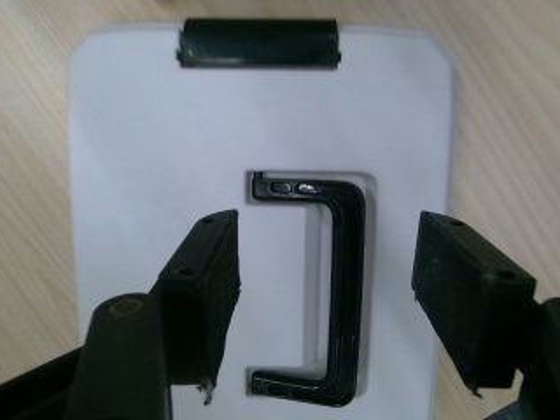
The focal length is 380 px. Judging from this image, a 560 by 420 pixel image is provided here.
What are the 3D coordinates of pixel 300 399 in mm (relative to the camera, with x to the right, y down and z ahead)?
(10, 90, 180)

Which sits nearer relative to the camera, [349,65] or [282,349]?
[349,65]

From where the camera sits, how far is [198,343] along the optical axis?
0.07 m

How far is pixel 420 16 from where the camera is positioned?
18.5cm

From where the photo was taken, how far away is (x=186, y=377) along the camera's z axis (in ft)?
0.24

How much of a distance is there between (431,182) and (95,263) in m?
0.16

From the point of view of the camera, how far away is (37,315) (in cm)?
21.2

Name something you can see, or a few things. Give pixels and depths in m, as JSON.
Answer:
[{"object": "lid", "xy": [147, 132], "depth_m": 0.170}, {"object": "black handle", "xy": [342, 289], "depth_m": 0.173}]

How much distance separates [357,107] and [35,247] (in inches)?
7.20

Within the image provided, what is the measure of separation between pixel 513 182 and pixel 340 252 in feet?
0.34

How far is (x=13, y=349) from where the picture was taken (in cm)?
21.5

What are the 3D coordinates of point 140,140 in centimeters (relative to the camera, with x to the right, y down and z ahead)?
(-6.2, -3.1, 17.0)

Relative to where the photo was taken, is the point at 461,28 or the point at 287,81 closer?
the point at 287,81

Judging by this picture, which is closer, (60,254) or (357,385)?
(357,385)

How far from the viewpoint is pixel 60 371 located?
0.06 metres

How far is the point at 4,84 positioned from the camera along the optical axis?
19.5 centimetres

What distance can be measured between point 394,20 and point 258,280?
0.14 metres

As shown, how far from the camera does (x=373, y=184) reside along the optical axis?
0.558ft
